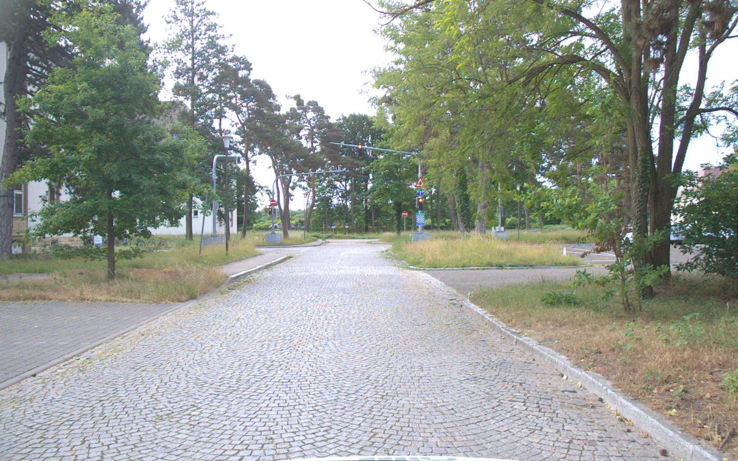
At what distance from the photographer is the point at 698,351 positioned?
613 cm

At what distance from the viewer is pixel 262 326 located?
32.8ft

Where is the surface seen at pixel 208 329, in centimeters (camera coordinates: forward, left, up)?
(980, 263, -155)

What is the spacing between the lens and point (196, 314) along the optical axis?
39.6ft

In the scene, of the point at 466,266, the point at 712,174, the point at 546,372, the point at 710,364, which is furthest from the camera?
the point at 466,266

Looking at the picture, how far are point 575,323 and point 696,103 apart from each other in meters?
6.44

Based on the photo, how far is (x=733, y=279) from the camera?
11224mm

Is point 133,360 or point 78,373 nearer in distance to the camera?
point 78,373

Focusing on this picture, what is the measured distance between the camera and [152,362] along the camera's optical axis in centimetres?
767

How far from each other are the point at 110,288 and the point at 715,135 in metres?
14.4

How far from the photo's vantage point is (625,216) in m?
9.62

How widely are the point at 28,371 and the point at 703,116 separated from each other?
13133 millimetres

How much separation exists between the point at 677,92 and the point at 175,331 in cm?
1125

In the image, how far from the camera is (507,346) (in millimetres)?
8660

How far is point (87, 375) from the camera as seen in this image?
6888 mm

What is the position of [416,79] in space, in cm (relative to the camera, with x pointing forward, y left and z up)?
(1281, -85, 289)

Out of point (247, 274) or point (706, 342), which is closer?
point (706, 342)

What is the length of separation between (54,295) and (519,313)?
10.6 m

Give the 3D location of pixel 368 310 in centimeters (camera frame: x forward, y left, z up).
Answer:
(1183, 13, -152)

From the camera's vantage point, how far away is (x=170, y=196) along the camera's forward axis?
59.4 feet

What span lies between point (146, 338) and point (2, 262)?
1737 centimetres

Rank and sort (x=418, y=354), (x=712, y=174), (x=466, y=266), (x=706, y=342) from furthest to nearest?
(x=466, y=266), (x=712, y=174), (x=418, y=354), (x=706, y=342)
